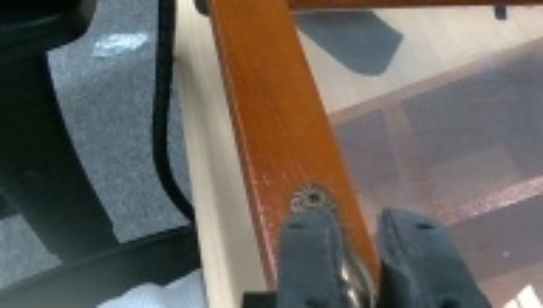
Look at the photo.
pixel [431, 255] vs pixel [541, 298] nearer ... Pixel [431, 255]
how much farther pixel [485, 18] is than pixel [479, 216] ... 1.9in
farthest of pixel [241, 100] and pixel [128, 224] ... Pixel [128, 224]
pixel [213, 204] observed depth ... 12.7in
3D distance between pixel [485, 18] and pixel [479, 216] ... 3.3in
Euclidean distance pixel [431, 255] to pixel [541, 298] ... 3.2in
